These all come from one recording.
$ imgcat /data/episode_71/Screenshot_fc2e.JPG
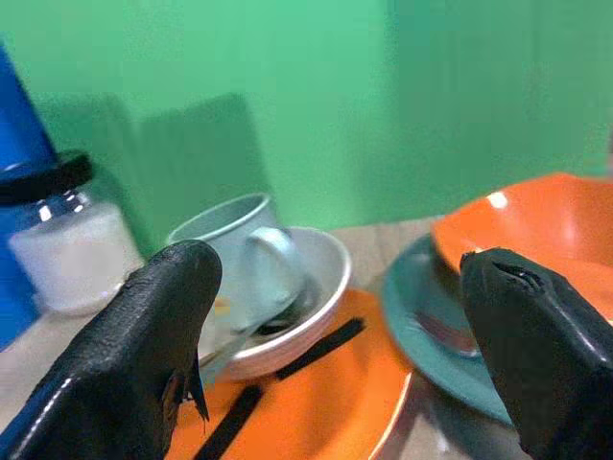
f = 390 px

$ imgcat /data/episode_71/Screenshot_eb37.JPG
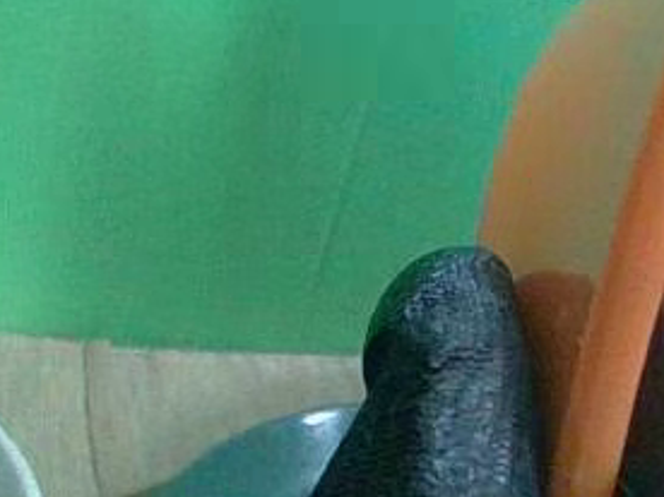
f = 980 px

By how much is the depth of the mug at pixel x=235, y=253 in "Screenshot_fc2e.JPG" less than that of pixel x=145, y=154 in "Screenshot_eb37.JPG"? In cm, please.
13.1cm
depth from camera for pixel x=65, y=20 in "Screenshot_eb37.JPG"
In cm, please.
~35.8cm
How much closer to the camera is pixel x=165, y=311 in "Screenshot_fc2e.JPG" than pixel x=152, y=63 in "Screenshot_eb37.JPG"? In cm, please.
30.6cm
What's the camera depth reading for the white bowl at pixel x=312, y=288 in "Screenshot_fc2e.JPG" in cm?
~30.4cm
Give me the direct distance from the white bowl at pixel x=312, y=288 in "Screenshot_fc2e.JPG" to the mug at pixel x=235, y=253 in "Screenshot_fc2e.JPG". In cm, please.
~7.4cm
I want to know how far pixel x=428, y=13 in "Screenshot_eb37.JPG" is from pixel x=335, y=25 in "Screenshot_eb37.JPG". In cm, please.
~4.0cm
